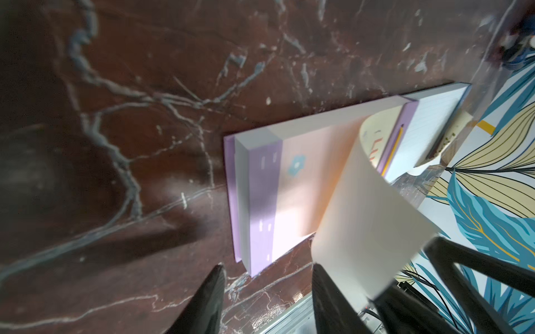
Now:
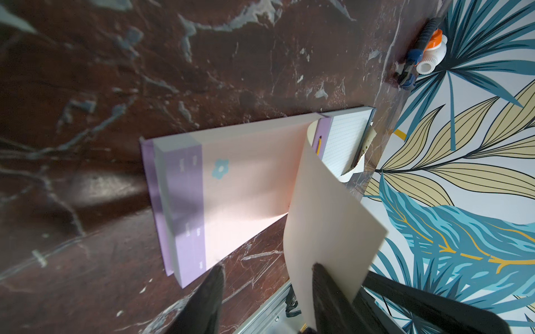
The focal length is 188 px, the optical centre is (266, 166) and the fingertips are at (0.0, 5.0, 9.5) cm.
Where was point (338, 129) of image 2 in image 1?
[423, 113]
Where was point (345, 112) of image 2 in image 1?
[436, 92]
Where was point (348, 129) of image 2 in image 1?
[434, 113]
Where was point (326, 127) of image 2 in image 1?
[410, 113]
